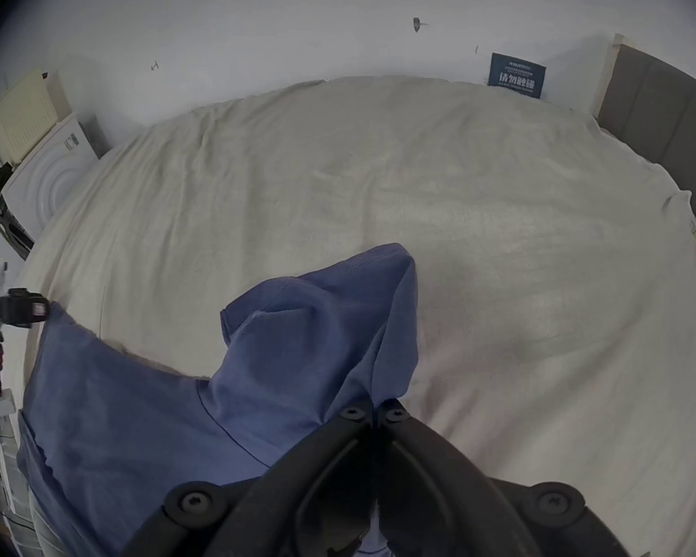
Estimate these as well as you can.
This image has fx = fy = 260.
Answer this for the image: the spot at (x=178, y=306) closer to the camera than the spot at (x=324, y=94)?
yes
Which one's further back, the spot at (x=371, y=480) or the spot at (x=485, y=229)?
the spot at (x=485, y=229)
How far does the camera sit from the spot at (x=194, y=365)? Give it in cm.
17.5 cm
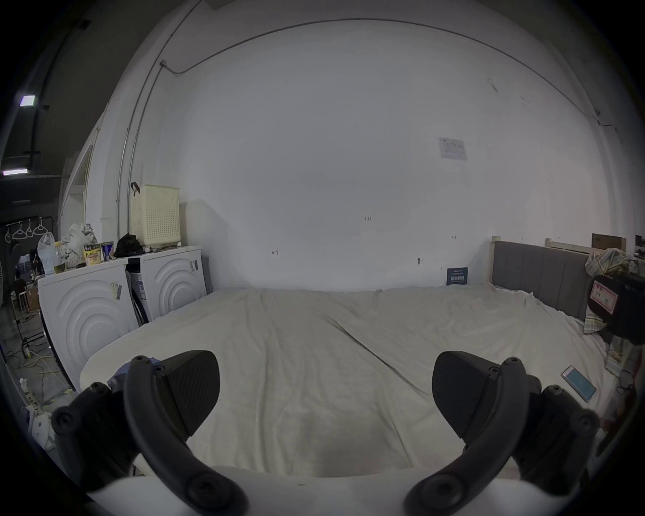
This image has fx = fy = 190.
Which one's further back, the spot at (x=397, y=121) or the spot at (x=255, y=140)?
the spot at (x=255, y=140)
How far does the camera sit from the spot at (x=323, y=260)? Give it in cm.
126.9 cm
